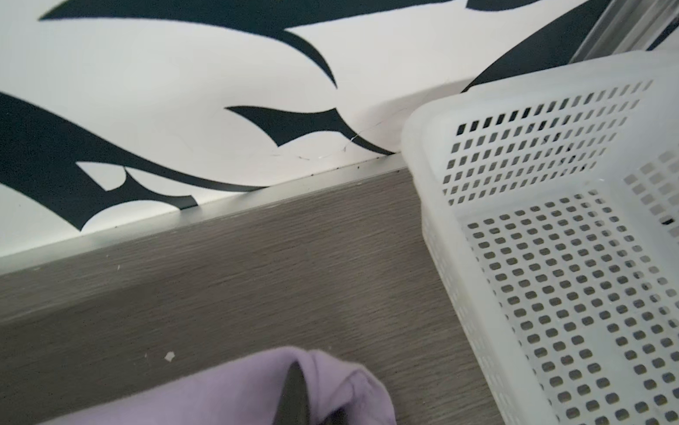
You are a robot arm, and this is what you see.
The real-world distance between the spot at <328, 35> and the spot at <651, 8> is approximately 10.5 inches.
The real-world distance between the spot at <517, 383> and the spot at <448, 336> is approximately 4.3 inches.
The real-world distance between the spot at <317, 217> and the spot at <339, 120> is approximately 3.5 inches.
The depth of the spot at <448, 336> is 9.0 inches.
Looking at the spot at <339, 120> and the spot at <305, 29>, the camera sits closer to the spot at <305, 29>.
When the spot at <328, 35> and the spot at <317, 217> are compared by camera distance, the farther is the spot at <317, 217>.
